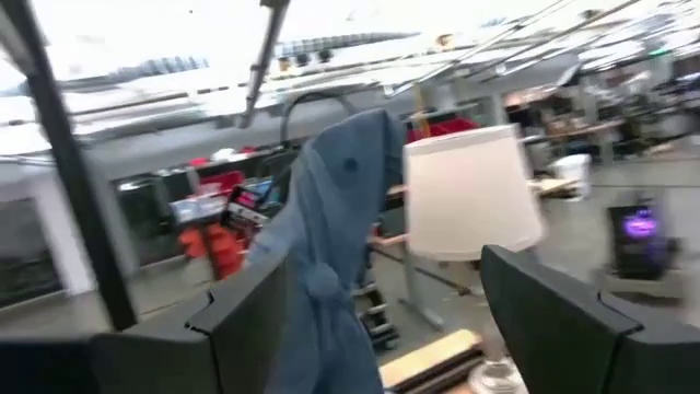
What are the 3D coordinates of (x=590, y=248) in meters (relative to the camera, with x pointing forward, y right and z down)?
(3.205, 2.198, 0.456)

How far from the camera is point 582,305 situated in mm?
67

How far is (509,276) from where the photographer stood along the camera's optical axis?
0.089 meters

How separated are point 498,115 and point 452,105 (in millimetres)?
694

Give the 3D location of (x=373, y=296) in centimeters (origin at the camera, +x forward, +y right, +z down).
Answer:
(254.3, 16.2, 69.8)

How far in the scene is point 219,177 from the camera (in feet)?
14.224

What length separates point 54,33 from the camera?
9.659 feet

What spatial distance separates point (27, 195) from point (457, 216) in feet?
19.703

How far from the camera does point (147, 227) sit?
4.916m

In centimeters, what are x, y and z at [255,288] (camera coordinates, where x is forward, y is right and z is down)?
(7.6, -2.1, 1.9)

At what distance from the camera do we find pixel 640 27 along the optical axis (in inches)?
188.54

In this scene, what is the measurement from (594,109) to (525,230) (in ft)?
18.664

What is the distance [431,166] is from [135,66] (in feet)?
12.912

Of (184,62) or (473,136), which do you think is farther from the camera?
(184,62)

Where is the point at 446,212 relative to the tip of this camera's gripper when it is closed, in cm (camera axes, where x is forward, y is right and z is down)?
(50.5, 15.6, 0.5)

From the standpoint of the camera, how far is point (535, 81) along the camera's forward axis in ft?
17.252

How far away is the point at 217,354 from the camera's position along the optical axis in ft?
0.197

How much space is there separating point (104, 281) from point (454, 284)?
3.181m

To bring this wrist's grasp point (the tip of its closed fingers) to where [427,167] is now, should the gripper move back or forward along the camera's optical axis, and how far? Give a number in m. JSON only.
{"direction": "forward", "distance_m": 0.513}

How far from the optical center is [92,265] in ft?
1.823

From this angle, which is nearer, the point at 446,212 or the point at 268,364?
the point at 268,364

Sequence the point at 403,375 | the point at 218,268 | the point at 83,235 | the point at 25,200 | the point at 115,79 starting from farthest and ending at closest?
1. the point at 25,200
2. the point at 115,79
3. the point at 218,268
4. the point at 403,375
5. the point at 83,235

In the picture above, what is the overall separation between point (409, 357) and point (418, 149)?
622mm

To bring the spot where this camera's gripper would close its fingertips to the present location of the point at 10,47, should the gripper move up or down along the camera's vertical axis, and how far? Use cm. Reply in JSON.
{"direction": "up", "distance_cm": 23.2}

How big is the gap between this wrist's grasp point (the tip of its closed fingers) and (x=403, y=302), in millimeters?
3201

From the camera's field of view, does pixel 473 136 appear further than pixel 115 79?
No

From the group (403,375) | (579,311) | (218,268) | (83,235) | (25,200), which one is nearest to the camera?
(579,311)
